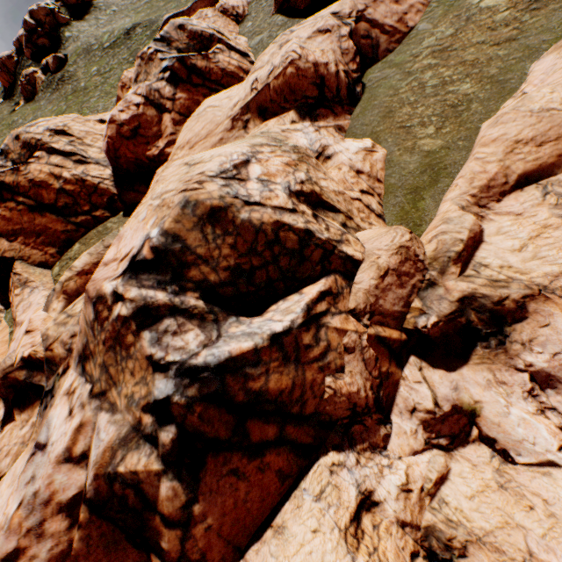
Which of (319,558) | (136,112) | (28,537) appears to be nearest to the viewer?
(319,558)

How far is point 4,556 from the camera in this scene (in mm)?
6480

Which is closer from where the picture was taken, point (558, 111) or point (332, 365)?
point (332, 365)

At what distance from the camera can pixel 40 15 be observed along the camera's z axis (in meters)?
52.2

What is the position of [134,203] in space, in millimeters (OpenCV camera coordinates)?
(-11910, -6331, 22891)

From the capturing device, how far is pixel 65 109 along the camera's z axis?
42906 millimetres

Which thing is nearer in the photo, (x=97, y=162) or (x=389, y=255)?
(x=389, y=255)

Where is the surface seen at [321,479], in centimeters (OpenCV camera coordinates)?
(102, 493, 700)

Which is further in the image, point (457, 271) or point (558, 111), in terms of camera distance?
point (558, 111)

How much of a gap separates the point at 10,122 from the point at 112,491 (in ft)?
231

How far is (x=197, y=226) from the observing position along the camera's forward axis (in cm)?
793

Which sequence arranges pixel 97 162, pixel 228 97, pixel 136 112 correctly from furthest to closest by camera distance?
pixel 97 162 > pixel 136 112 > pixel 228 97

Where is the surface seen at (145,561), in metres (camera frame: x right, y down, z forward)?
(-3.35, 6.93, 6.94)

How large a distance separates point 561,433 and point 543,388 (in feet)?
3.23

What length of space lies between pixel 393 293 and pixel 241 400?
17.3 ft

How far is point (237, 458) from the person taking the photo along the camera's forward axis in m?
6.89

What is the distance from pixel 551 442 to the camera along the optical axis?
646 cm

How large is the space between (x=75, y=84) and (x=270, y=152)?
187 feet

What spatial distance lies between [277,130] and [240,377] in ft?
42.6

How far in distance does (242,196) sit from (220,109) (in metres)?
14.5

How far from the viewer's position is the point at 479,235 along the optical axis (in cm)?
887

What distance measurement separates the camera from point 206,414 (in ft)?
21.2

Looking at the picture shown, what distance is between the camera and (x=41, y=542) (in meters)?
6.71
